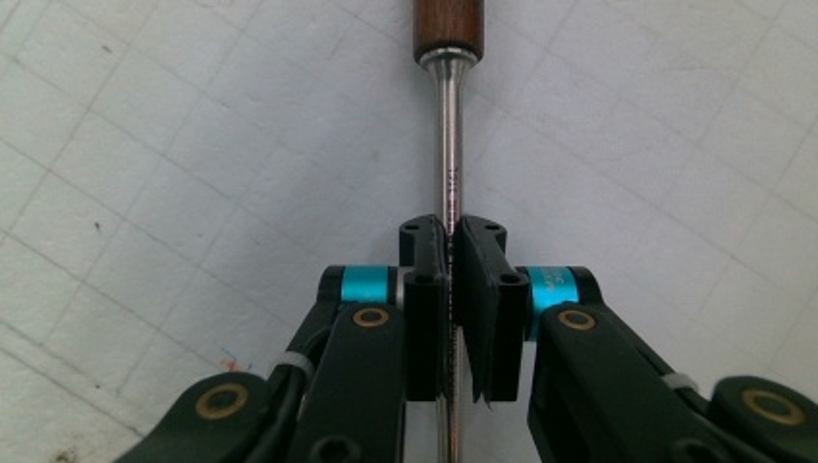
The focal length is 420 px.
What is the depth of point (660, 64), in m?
0.11
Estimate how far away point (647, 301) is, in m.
0.11
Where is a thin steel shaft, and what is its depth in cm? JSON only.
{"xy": [446, 62], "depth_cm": 8.8}
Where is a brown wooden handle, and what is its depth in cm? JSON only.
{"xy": [452, 26], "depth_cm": 8.4}
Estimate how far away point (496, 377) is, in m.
0.08
